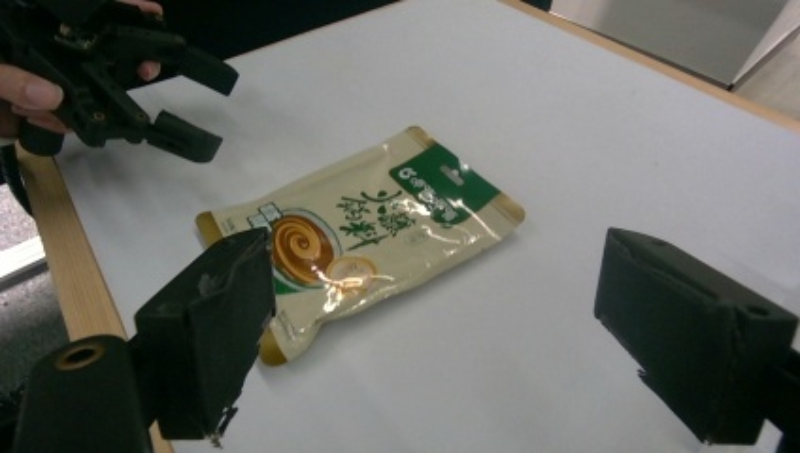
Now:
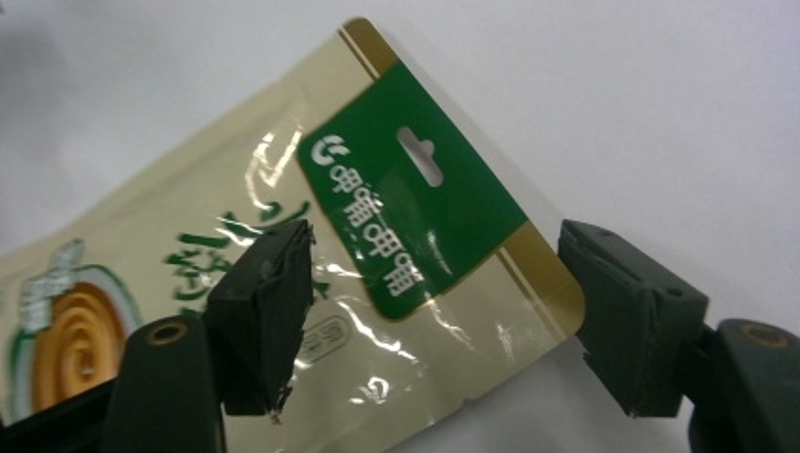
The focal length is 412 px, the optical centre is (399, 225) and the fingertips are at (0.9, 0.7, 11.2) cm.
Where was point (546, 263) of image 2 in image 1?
[510, 204]
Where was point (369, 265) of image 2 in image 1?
[434, 212]
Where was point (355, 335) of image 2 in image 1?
[431, 235]
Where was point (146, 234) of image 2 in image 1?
[319, 198]
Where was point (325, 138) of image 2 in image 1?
[404, 169]
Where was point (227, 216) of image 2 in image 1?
[362, 193]
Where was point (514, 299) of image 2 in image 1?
[497, 217]
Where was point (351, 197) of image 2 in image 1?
[422, 188]
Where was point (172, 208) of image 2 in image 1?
[330, 189]
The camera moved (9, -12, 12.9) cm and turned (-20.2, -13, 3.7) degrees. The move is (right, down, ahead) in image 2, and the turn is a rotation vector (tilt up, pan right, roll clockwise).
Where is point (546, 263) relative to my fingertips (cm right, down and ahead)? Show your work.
In image 1: (510, 204)
Lens distortion: small
With the camera's turn undone = (510, 204) rotated by (20.2, 13, -3.7) degrees = (629, 26)
Disparity in y = 26 - 263 = -237 px
Pixels from centre = 26 - 225 = -199 px
Depth = (focal length × move down - pixels from centre × move ahead) / disparity = (412 × (-12) - (-199) × 12.9) / (-237) = (-4944 - (-2567.1)) / (-237) = -2376.9 / (-237) = 10.0 cm
Right of the camera = (x - centre x) × depth / focal length = (546 - 399) × 10.0 / 412 = 3.6 cm
Down from the camera = (y - centre y) × depth / focal length = (263 - 225) × 10.0 / 412 = 0.9 cm
From the fingertips = (right, down, depth) - fingertips = (3.6, 0.9, 10.0) - (0.9, 0.7, 11.2) = (2.7, 0.2, -1.2) cm
Between the fingers? maybe
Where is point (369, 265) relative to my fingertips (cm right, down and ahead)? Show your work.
In image 1: (434, 212)
Lens distortion: small
With the camera's turn undone = (434, 212) rotated by (20.2, 13, -3.7) degrees = (534, 47)
Disparity in y = 47 - 265 = -218 px
Pixels from centre = 47 - 225 = -178 px
Depth = (focal length × move down - pixels from centre × move ahead) / disparity = (412 × (-12) - (-178) × 12.9) / (-218) = (-4944 - (-2296.2)) / (-218) = -2647.8 / (-218) = 12.1 cm
Right of the camera = (x - centre x) × depth / focal length = (369 - 399) × 12.1 / 412 = -0.9 cm
Down from the camera = (y - centre y) × depth / focal length = (265 - 225) × 12.1 / 412 = 1.2 cm
From the fingertips = (right, down, depth) - fingertips = (-0.9, 1.2, 12.1) - (0.9, 0.7, 11.2) = (-1.8, 0.5, 0.9) cm
Between the fingers? maybe
